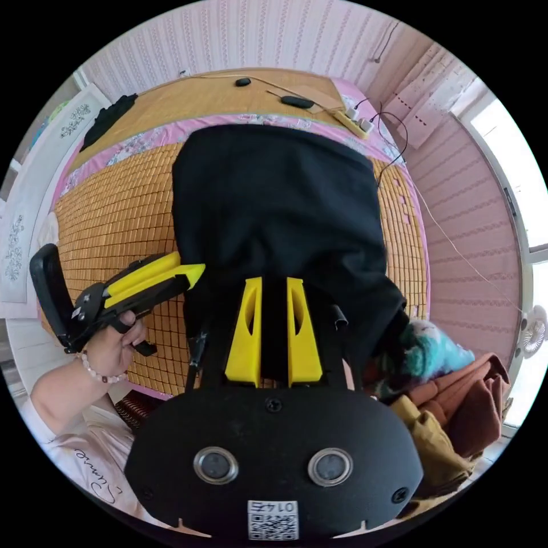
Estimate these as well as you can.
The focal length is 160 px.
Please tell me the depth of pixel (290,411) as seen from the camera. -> 0.042 m
